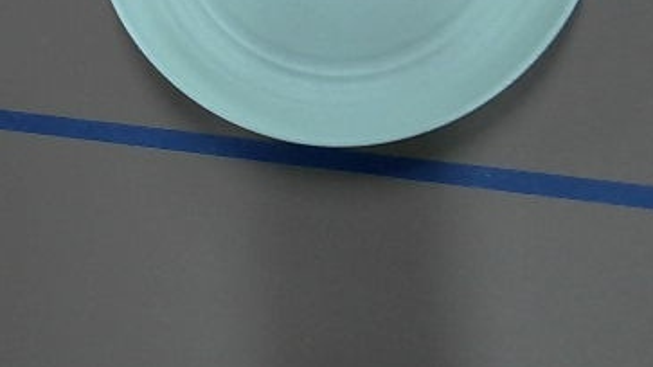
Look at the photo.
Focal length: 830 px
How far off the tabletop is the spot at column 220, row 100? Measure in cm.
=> 2.7
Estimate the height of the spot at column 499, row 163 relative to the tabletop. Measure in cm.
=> 0.0
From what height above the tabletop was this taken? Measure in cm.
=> 39.0
